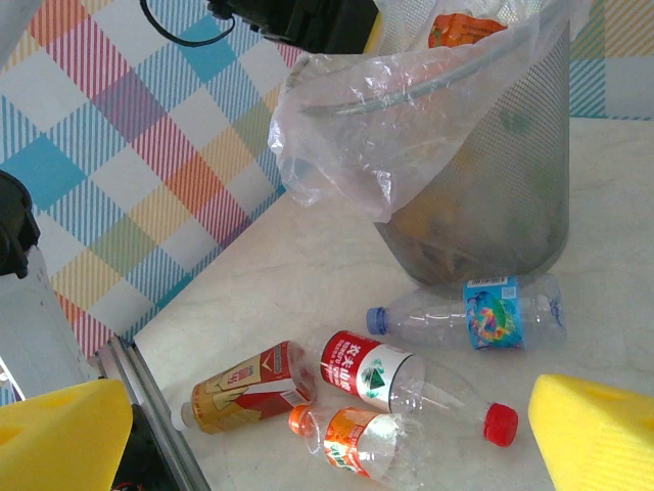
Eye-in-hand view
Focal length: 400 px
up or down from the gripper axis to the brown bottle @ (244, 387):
down
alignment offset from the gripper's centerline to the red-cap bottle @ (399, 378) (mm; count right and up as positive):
[69, -204]
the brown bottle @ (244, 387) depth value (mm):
448
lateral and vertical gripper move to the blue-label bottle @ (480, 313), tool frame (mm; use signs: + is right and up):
[146, -150]
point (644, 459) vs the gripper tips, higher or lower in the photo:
lower
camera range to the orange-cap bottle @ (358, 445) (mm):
352
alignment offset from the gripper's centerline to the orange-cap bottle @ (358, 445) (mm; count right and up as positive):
[29, -240]
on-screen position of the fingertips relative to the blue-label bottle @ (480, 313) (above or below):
below
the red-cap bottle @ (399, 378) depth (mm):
375
